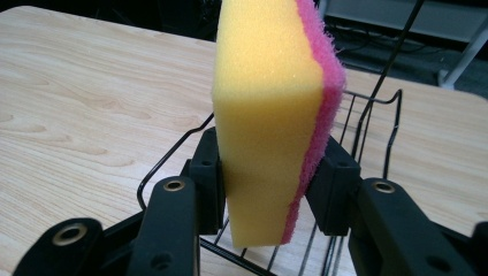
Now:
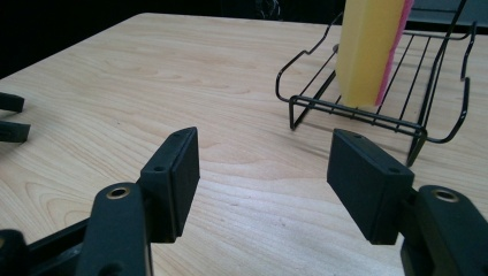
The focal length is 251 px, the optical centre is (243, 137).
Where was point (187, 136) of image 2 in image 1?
on the gripper
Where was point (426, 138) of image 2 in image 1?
out of view
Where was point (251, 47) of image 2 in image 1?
[152, 80]
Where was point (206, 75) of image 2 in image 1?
[81, 127]
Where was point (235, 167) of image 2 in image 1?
out of view
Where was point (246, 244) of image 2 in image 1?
out of view
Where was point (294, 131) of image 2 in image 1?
hidden
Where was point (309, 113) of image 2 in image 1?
hidden
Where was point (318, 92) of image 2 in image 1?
hidden
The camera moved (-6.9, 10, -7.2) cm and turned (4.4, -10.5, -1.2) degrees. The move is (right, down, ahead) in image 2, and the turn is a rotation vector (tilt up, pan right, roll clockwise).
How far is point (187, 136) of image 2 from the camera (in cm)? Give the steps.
Same point in image 1: it moves with the camera, so can't triangulate
Depth ≈ 9.2 cm
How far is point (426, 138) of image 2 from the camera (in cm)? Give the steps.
Same point in image 1: out of view, so can't triangulate
Depth ≈ 18.1 cm
